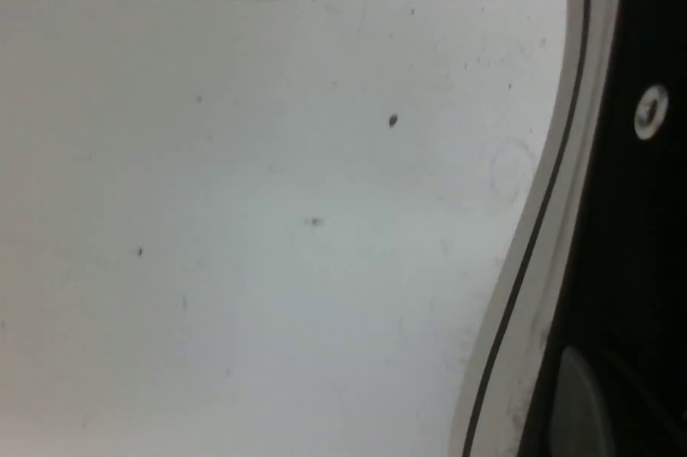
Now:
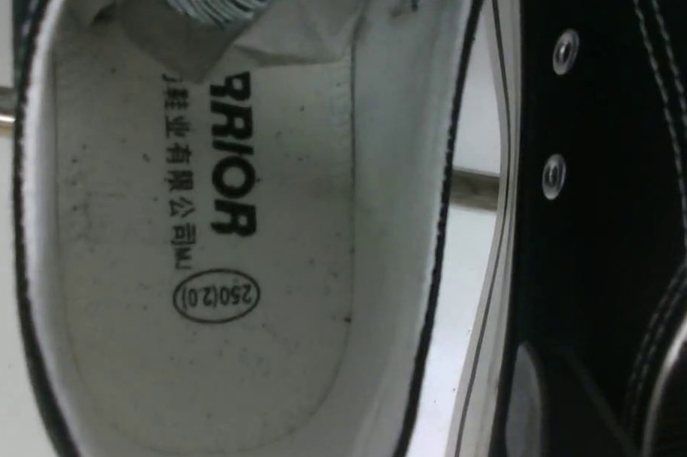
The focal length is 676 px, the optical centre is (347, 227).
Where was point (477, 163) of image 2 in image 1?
out of view
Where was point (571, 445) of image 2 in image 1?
on the gripper
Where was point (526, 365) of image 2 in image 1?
on the gripper
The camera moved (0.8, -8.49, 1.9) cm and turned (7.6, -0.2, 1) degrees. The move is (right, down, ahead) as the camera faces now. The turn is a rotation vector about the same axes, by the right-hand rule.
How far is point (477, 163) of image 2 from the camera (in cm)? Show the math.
Match in image 1: out of view, so can't triangulate
Depth ≈ 25.7 cm
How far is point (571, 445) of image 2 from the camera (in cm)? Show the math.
Match in image 1: it moves with the camera, so can't triangulate
Depth ≈ 8.6 cm
